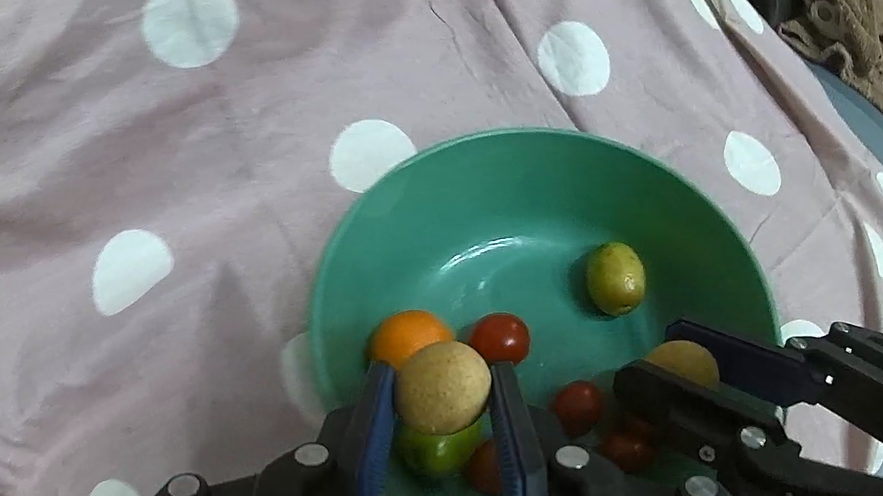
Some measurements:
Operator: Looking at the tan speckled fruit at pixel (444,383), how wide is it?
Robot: 25 millimeters
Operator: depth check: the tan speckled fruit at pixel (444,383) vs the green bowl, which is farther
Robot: the green bowl
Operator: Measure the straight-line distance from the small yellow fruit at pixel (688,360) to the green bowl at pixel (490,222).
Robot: 157 millimeters
